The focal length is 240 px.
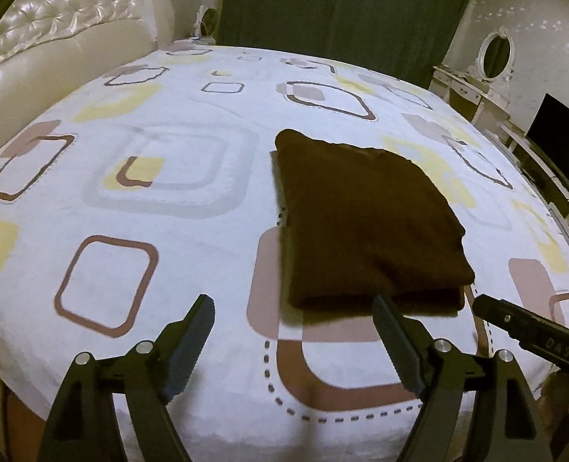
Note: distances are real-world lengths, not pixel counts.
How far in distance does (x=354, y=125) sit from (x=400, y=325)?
0.48m

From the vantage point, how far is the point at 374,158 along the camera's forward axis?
291mm

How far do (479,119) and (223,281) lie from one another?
99.96 inches

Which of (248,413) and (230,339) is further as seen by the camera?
(230,339)

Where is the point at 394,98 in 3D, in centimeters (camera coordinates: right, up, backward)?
(41.1, 50.5, -75.5)

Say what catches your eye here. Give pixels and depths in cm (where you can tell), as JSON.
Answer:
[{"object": "dark green curtain", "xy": [346, 10]}, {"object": "dark brown garment", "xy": [365, 221], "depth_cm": 20.2}, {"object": "cream tufted headboard", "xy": [53, 47]}, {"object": "oval mirror", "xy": [493, 59]}, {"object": "patterned bedsheet", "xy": [171, 225], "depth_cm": 22.8}, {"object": "dark screen", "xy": [564, 146]}]

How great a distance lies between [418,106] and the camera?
0.77 m

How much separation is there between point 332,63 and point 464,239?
3.984 ft

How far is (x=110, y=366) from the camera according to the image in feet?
0.19

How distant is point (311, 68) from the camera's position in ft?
2.81

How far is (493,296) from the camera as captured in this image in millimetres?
221

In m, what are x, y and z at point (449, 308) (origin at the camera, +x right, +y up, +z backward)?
(0.172, -0.081, -0.203)

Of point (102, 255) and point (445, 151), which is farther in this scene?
point (445, 151)

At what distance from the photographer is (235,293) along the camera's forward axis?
0.19 m

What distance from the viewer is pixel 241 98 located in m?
0.49

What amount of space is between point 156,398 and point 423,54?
337.2cm

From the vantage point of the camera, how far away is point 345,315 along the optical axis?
0.614 ft

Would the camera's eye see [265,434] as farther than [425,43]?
No
